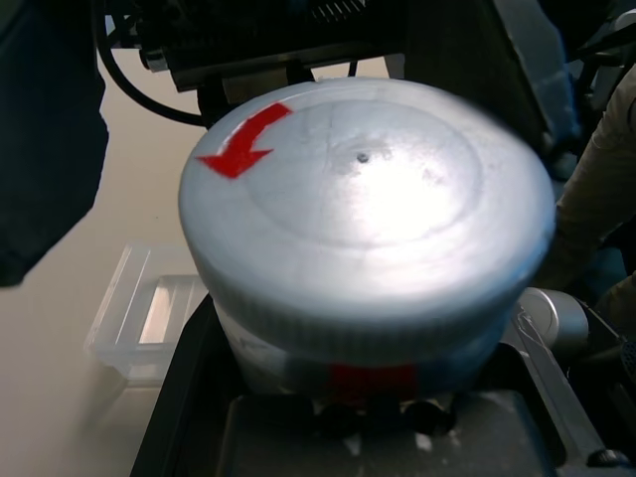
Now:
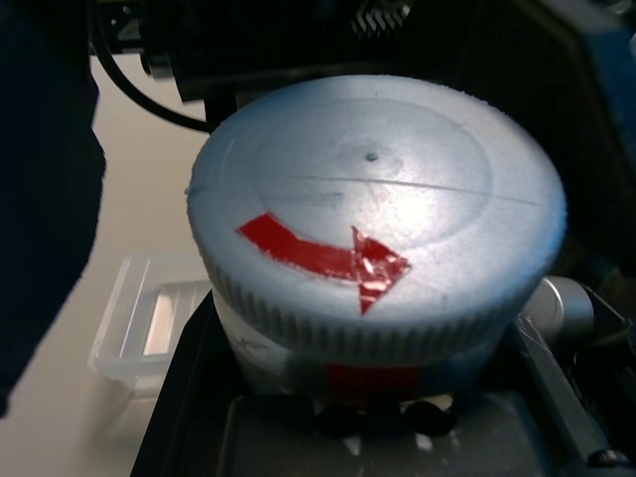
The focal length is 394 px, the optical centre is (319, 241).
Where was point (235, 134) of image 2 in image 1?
moved
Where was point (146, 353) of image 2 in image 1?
[141, 341]
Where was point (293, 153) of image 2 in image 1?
moved
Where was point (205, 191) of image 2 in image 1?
moved
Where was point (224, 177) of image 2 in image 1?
moved
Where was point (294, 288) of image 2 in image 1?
moved
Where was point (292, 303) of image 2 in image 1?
moved
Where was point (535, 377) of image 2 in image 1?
on the gripper
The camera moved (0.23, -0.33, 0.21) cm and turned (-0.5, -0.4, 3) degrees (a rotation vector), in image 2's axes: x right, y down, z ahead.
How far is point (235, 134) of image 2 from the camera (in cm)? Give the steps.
In image 1: it moved, so can't triangulate
Depth ≈ 7.0 cm
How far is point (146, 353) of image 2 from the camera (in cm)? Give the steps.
In image 1: (141, 341)
Lens distortion: small
With the camera's turn undone = (141, 341) rotated by (0.5, 0.4, -3) degrees = (150, 346)
Disparity in y = 346 - 353 = -7 px, too small to triangulate
Depth ≈ 27.4 cm
